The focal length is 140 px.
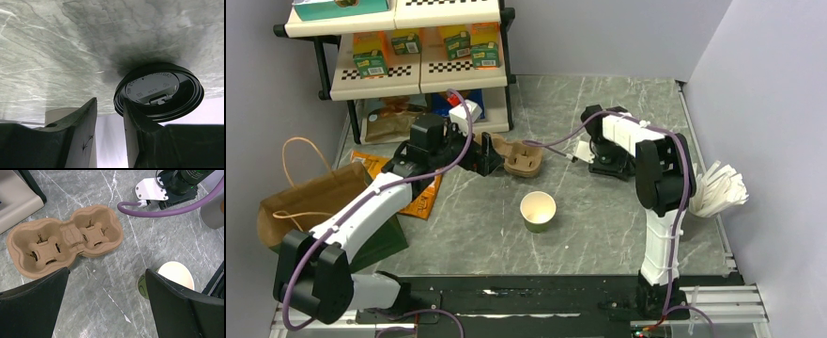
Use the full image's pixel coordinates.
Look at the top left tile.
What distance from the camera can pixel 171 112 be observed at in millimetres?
168

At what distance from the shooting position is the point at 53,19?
0.246 ft

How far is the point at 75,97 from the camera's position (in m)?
0.21

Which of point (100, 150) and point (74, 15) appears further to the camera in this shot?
point (100, 150)

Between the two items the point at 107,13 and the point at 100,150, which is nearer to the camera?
the point at 107,13

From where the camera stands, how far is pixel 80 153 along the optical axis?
0.08 meters

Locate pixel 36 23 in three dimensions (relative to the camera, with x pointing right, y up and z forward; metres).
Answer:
(-0.044, 0.034, 0.076)

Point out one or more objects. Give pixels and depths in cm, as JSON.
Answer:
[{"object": "black lid", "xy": [159, 89], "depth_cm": 15.0}]

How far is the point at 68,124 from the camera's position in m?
0.08

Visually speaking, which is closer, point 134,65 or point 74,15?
point 74,15

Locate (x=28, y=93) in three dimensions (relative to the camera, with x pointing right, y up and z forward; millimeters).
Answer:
(-108, -12, 171)

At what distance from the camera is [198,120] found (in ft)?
1.19

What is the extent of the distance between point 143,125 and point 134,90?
7.8 cm

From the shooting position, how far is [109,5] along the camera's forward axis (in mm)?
71

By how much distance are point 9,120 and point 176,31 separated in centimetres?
38.2

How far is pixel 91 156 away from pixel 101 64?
0.689ft

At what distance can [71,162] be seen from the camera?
71 mm

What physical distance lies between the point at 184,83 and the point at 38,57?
139mm
